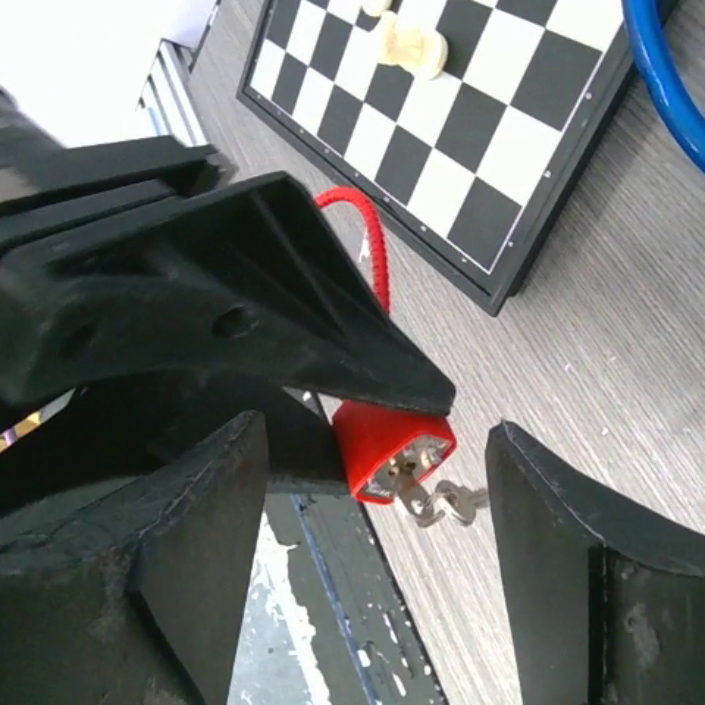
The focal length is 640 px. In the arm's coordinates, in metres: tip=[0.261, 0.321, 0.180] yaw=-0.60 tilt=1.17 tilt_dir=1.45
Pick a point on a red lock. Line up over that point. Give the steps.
Red lock: at (397, 441)
Spot straight below the gripper: (678, 416)
Error right in the picture ≈ -0.016 m
Error up in the picture ≈ -0.005 m
Picture right, in the arm's axes = (cos(yaw), sin(yaw)) = (cos(-0.60), sin(-0.60)) = (0.825, -0.565)
Picture up, in the arm's axes = (-sin(yaw), cos(yaw)) = (0.565, 0.825)
Move = error right × picture right + error up × picture up = -0.016 × (0.825, -0.565) + (-0.005) × (0.565, 0.825) = (-0.016, 0.005) m
Goal = tip + move = (0.261, 0.321) + (-0.016, 0.005) = (0.245, 0.326) m
Length of the move = √((-0.016)² + 0.005²) = 0.017 m
Lined up before the move (within 0.02 m)? 0.017 < 0.02, so yes
